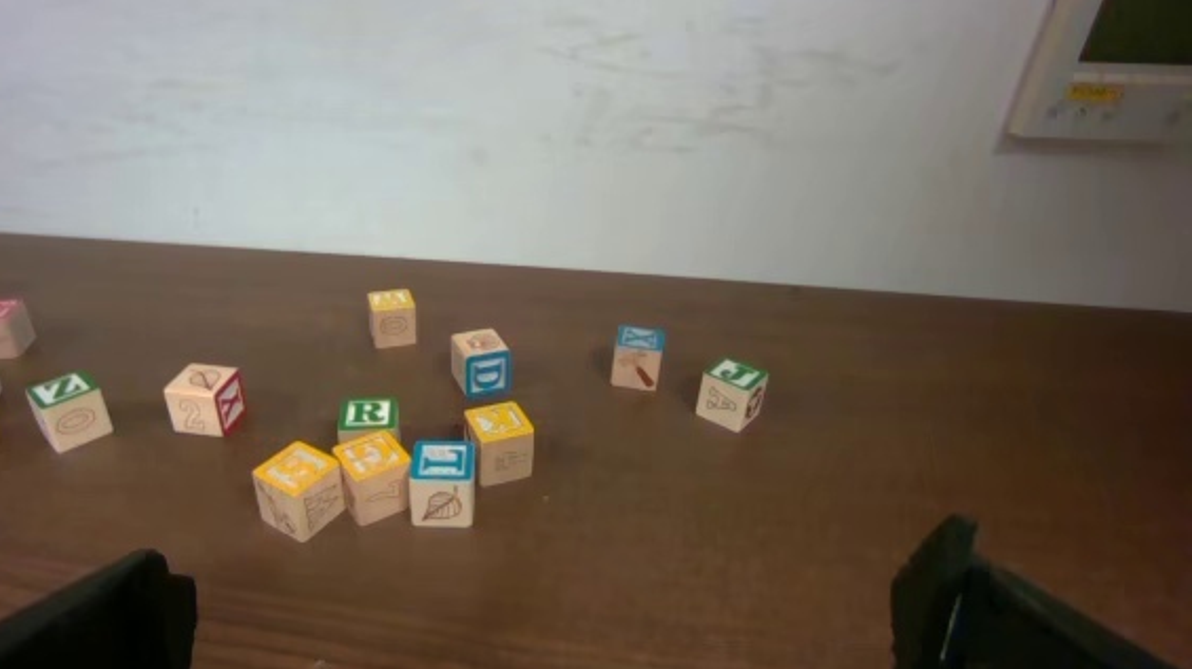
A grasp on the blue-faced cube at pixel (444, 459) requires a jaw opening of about 3.0 centimeters.
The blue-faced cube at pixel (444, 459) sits 34.0 centimeters from the camera.
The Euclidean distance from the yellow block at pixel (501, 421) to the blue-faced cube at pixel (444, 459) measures 4.3 centimeters.
